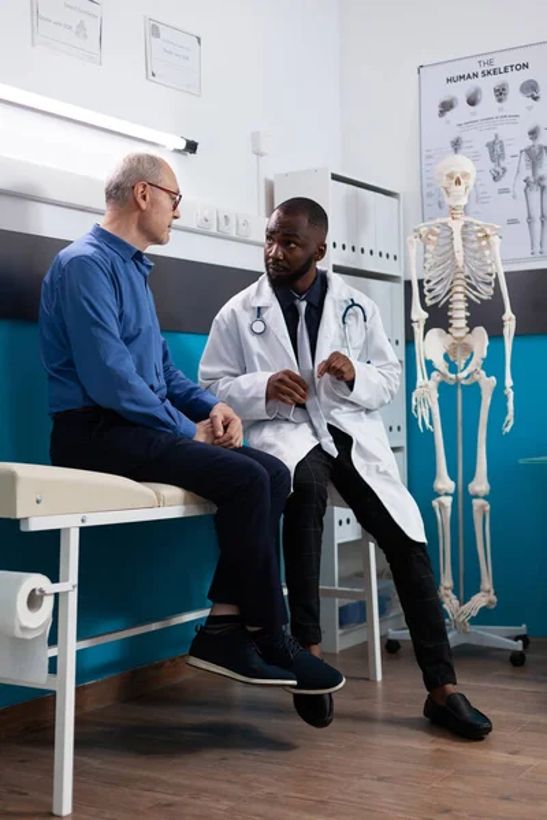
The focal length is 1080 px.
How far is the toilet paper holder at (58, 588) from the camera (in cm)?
206.2
